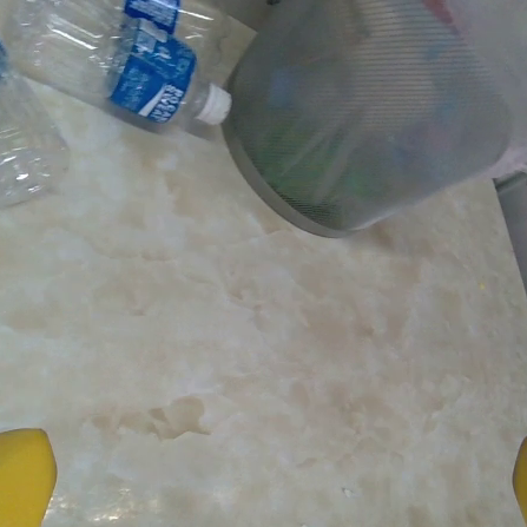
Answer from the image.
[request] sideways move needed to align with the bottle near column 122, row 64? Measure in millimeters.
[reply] Left 116 mm
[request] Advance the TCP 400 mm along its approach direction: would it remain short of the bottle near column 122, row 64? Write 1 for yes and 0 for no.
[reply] 0
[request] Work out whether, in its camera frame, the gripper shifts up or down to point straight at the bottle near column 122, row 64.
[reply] Up
